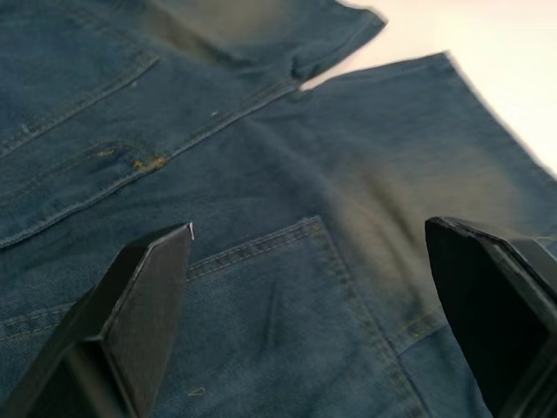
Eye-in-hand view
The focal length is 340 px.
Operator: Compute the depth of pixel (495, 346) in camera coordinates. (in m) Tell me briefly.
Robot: 0.067 m.
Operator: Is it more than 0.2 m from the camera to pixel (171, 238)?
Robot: No.
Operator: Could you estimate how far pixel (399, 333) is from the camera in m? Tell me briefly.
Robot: Somewhere near 0.192 m.
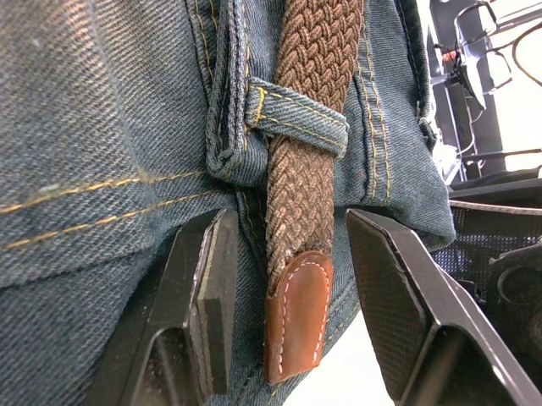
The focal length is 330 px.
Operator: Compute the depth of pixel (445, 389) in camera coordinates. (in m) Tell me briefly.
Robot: 0.059 m.
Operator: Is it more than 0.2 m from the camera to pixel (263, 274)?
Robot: No.
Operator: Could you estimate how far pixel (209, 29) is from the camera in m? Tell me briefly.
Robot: Somewhere near 0.088 m.
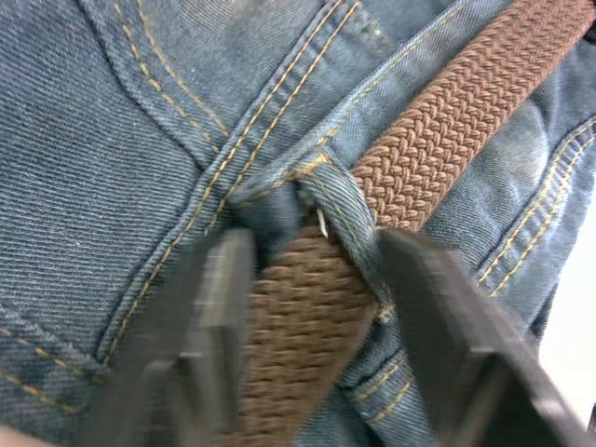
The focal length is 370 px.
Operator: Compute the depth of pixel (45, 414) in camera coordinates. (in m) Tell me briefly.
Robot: 0.074 m.
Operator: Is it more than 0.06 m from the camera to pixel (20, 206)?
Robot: Yes.
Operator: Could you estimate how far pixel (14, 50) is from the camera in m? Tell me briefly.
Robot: Somewhere near 0.078 m.
